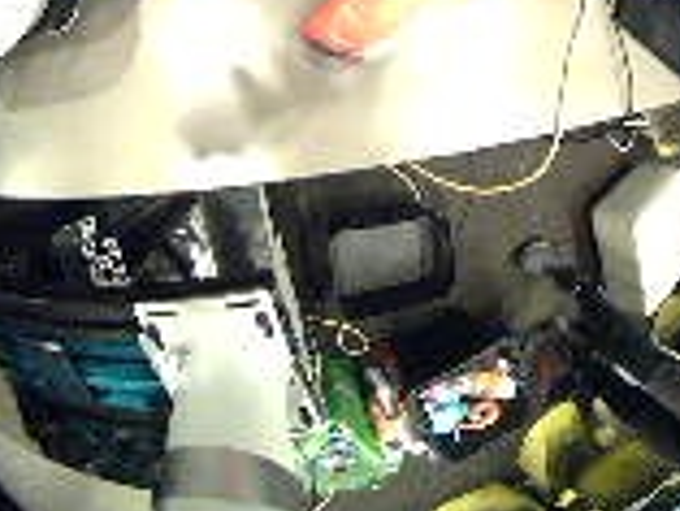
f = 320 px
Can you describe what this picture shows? It is a blurry view of a pale tabletop with a reddish object on it, next to a cluttered dark area with cords, a white panel, and green, teal and other colourful items.
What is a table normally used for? Putting things on.
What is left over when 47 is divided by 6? The remainder is 5.
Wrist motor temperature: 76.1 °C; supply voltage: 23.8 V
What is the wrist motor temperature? 76.1 °C
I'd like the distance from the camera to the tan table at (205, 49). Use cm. Maybe 27.1 centimetres.
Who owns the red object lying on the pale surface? Can't tell from the photo.
